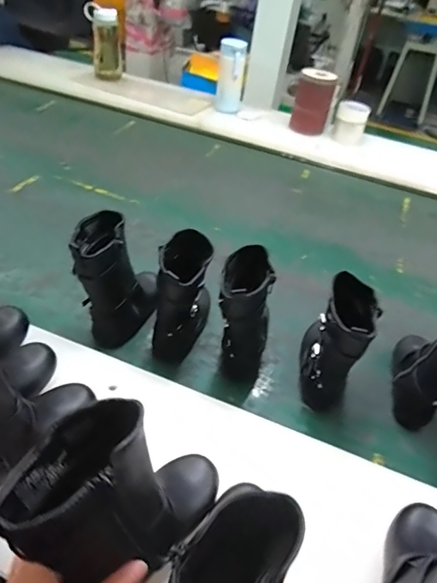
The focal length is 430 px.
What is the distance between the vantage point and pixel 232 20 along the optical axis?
1956 millimetres

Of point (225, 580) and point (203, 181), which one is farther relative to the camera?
point (203, 181)

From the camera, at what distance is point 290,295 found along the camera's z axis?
0.77 m

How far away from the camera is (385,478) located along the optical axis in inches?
17.95

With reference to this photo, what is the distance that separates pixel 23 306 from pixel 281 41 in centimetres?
108.6

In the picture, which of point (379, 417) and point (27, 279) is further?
point (27, 279)

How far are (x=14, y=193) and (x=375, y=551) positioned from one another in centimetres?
87.7

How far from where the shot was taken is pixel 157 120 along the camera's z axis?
51.43 inches

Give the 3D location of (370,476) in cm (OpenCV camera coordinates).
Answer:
(16.0, 19.4, 45.7)

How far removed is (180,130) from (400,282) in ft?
2.54

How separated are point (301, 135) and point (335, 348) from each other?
0.90 meters

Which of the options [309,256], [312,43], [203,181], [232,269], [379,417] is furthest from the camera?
[312,43]

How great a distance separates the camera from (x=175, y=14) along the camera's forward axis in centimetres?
147.8

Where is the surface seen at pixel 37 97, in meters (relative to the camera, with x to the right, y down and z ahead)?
(-0.523, -0.560, 1.255)

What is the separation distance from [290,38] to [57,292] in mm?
1069

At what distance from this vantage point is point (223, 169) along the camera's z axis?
3.711ft

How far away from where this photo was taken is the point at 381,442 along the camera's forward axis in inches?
21.96

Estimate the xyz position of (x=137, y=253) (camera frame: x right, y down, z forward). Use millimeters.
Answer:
(-144, -67, 772)

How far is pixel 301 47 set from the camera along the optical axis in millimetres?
1895

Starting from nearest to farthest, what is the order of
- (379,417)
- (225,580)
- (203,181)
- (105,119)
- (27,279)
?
(225,580) → (379,417) → (27,279) → (203,181) → (105,119)

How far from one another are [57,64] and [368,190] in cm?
112.1

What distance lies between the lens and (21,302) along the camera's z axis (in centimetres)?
66.5

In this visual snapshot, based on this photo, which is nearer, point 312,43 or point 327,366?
point 327,366
